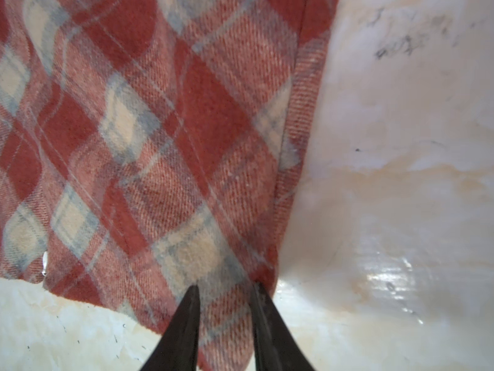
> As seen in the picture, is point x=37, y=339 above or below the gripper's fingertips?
below
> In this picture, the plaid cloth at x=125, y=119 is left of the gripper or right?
left
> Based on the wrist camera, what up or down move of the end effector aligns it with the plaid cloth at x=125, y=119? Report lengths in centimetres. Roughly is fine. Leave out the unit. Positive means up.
+6
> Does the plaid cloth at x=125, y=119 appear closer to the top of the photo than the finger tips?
yes
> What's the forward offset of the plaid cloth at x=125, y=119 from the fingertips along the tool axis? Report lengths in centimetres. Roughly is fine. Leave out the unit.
7
